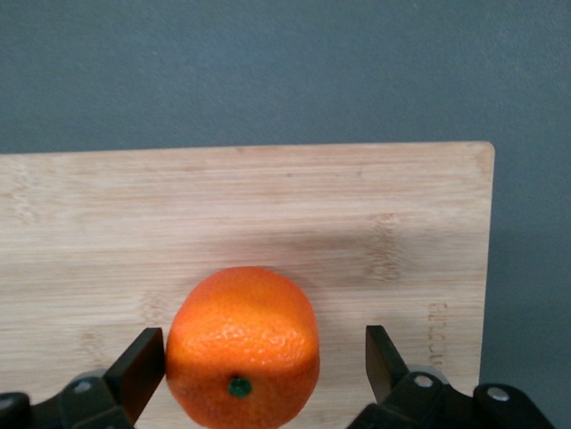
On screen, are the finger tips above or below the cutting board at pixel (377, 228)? below
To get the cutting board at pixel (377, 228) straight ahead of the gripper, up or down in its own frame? up
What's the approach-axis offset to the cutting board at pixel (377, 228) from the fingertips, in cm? 1.7 centimeters
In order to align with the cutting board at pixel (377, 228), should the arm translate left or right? right
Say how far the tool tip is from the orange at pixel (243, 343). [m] 0.041 meters
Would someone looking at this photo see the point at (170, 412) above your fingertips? no
